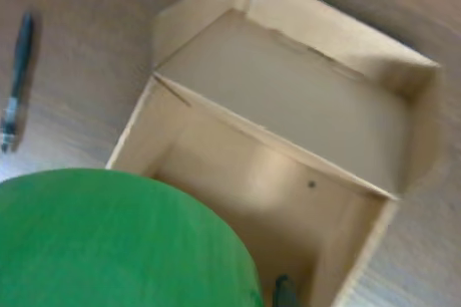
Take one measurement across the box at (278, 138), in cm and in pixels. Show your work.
True size ≈ 20.0 cm
Edge pixels: (152, 56), (393, 213)
Apparent size = √((393 − 152)² + (213 − 56)²) = 288 px
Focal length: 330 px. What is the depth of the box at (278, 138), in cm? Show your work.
Distance = focal length × true size / apparent size = 330 × 20.0 / 288 = 22.9 cm
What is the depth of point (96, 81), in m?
0.33
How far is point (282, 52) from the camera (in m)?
0.29
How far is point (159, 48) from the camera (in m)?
0.23
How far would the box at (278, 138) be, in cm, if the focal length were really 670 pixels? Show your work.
Distance = focal length × true size / apparent size = 670 × 20.0 / 288 = 46.5 cm
